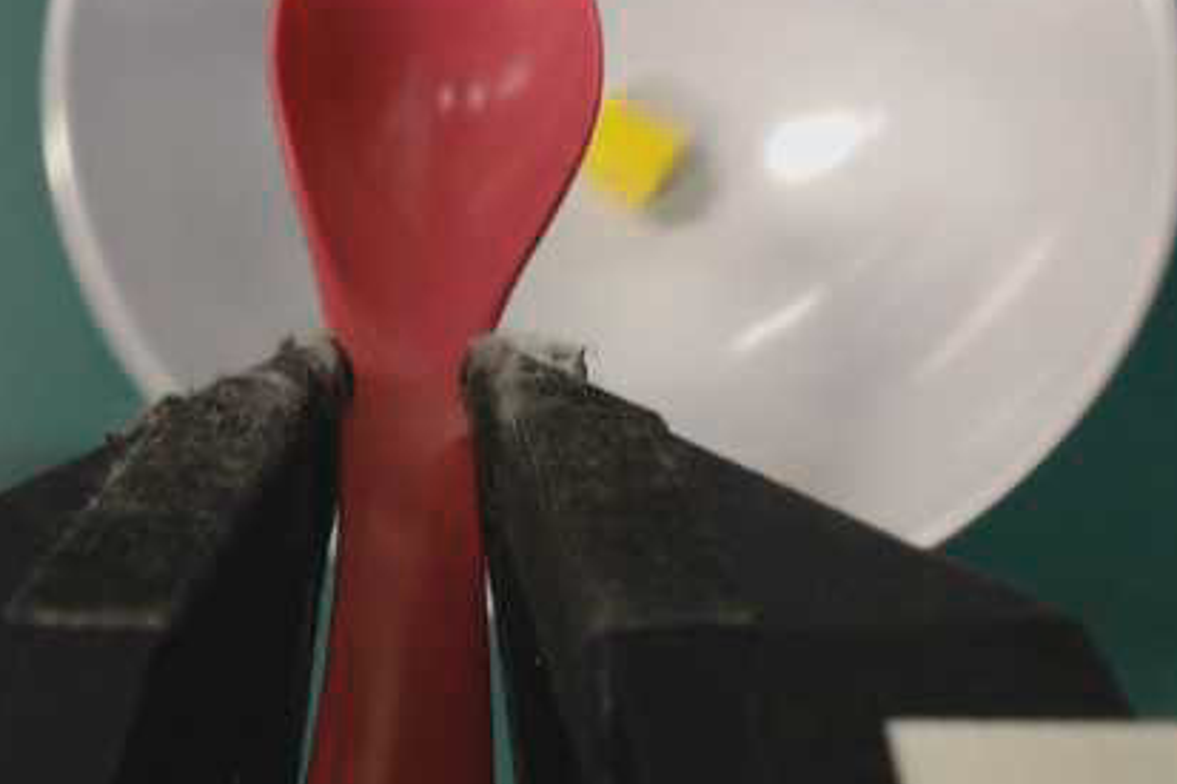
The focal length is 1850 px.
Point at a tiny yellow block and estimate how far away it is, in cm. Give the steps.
Location: (636, 152)
Opposite edges: (611, 191), (651, 115)
Apparent size = sqrt((651 - 611)**2 + (191 - 115)**2) = 86 px
True size ~ 1.4 cm
Depth = focal length * true size / apparent size = 1850 * 1.4 / 86 = 30.1 cm
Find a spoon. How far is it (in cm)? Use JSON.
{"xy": [423, 238], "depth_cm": 16.6}
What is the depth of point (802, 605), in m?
0.089
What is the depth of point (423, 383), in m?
0.150
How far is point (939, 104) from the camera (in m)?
0.283
